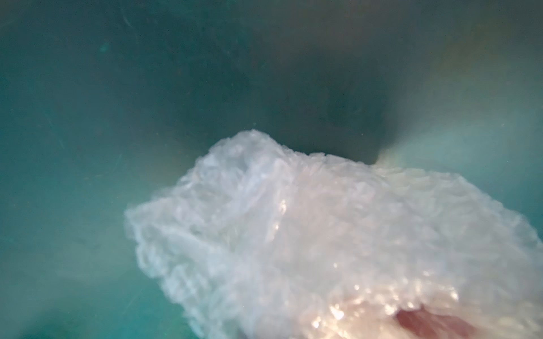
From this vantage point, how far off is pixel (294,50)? 0.097 m
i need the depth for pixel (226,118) 0.109 m
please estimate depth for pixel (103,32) 0.088 m
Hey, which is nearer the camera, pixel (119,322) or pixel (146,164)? pixel (146,164)
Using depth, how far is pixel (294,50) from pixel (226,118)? 0.049 m
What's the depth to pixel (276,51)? 0.097 m
